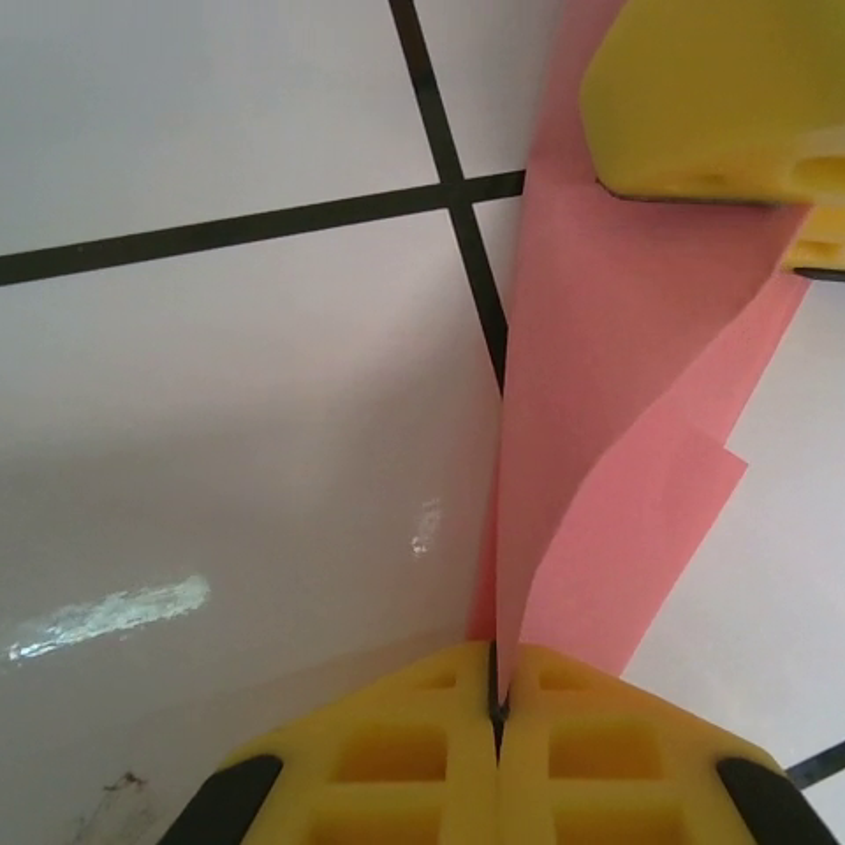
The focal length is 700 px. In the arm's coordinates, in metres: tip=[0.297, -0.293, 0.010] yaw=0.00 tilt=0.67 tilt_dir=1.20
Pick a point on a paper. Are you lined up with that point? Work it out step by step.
Paper: at (617, 388)
Spot straight below the gripper: (493, 675)
Gap right in the image: about 0.016 m
Gap up in the image: about 0.040 m
Image right, in the arm's axes = (cos(yaw), sin(yaw)) = (cos(0.00), sin(0.00)) = (1.000, 0.000)
Image up, in the arm's axes = (-sin(yaw), cos(yaw)) = (0.000, 1.000)
Move = gap right * image right + gap up * image up = 0.016 * (1.000, 0.000) + 0.040 * (0.000, 1.000) = (0.016, 0.040) m
Goal = tip + move = (0.297, -0.293) + (0.016, 0.040) = (0.313, -0.253) m
Length of the move = sqrt(0.016^2 + 0.040^2) = 0.043 m
Lined up (within 0.02 m)? 0.043 >= 0.02, so no
